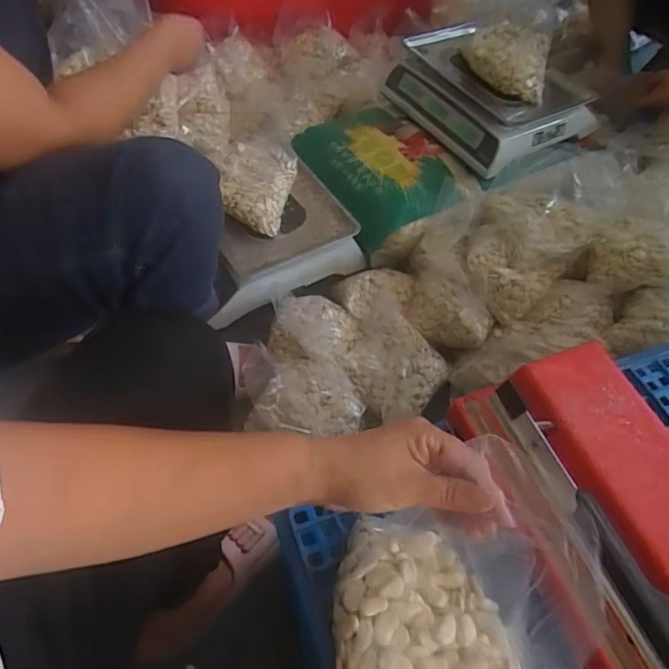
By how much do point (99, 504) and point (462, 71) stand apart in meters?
1.014

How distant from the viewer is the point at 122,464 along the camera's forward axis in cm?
31.5

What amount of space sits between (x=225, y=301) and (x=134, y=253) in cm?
36.0

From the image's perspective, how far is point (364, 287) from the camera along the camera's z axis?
3.064 feet

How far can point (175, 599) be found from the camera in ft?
1.946

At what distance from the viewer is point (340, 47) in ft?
4.263

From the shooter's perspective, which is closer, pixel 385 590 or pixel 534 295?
pixel 385 590

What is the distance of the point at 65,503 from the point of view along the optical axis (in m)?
0.300

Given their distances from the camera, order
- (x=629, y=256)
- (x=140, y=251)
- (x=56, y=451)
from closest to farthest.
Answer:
(x=56, y=451)
(x=140, y=251)
(x=629, y=256)

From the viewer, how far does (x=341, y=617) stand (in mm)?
377

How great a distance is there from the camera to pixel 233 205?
90.0cm

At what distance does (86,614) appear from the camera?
1.849ft

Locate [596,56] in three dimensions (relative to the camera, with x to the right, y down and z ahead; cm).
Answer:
(77.5, -82.4, 153.8)

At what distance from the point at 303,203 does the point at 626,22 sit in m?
1.148

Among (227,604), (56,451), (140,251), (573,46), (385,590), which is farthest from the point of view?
(573,46)

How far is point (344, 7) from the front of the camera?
4.343 feet

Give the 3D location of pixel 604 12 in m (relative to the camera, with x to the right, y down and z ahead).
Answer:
(0.732, -0.871, 1.406)

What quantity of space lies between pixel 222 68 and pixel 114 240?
819mm

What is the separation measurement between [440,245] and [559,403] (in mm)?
544

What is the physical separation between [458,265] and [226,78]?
72.8cm

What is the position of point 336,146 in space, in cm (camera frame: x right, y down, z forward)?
(0.4, -38.4, 105.9)

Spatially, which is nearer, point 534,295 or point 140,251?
point 140,251

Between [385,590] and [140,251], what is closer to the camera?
[385,590]
